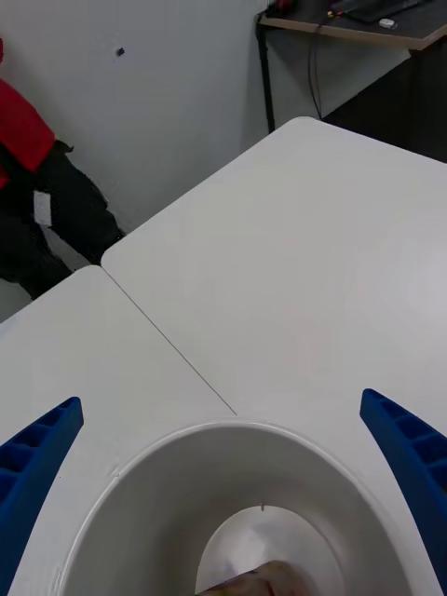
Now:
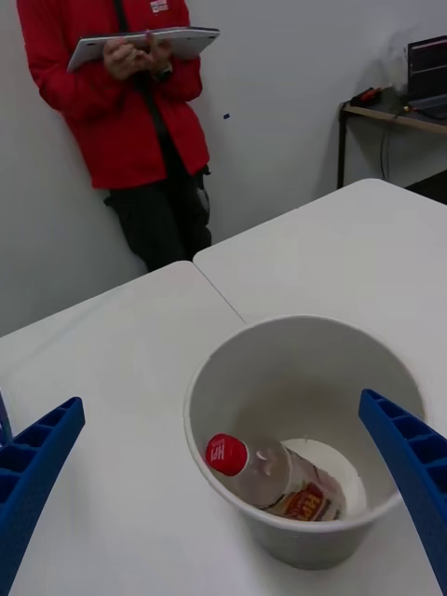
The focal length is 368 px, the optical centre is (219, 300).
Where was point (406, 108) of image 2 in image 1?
[330, 14]
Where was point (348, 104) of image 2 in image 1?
[264, 16]
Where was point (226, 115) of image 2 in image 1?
[120, 51]
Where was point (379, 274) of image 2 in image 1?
[323, 252]
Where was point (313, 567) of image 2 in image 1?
out of view
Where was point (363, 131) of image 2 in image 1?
[286, 47]
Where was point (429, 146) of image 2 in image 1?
[359, 55]
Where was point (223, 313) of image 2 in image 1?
[146, 335]
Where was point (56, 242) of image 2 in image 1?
out of view
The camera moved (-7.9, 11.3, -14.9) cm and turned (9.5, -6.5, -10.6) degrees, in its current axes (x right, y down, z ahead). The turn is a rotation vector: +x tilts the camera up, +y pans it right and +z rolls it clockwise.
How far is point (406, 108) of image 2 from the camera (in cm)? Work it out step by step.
Match in image 1: (330, 14)
Lens distortion: too large to triangulate
Estimated depth ≈ 170.4 cm
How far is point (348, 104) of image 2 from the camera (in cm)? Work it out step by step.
Match in image 1: (264, 16)
Lens distortion: too large to triangulate
Estimated depth ≈ 192.2 cm
